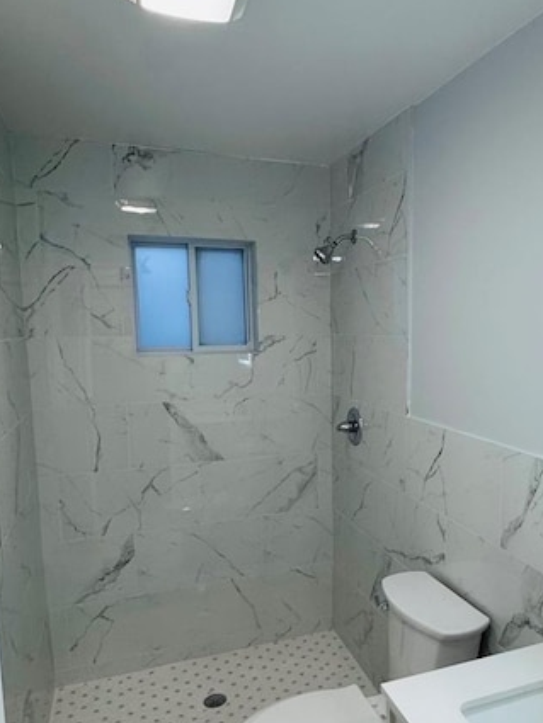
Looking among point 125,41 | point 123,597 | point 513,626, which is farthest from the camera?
point 123,597

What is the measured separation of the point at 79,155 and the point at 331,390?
150cm

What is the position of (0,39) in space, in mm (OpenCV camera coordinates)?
(-712, -867, 1744)

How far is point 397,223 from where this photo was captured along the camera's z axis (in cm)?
212

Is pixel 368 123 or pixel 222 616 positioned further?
pixel 222 616

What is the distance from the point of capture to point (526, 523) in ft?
4.55

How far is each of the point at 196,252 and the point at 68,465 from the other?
3.69 ft

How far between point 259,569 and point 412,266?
1718 mm

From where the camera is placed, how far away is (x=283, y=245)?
9.06 feet

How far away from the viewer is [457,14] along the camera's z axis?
1.42 meters

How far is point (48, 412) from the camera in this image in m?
2.55

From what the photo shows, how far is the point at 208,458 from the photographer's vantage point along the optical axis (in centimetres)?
273

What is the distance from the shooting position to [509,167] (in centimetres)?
151

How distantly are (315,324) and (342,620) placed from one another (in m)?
1.52

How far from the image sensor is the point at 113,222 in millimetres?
2599

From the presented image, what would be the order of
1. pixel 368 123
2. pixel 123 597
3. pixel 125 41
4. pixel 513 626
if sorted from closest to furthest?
pixel 513 626 < pixel 125 41 < pixel 368 123 < pixel 123 597

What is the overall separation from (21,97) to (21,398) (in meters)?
1.07

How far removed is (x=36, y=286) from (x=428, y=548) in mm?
1899

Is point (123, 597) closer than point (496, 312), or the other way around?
point (496, 312)

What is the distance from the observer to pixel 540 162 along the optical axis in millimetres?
1395

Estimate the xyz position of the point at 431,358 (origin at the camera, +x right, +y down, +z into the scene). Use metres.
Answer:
(0.57, 0.00, 1.90)

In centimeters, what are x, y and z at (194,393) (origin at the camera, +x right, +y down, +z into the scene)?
(-33, 17, 270)
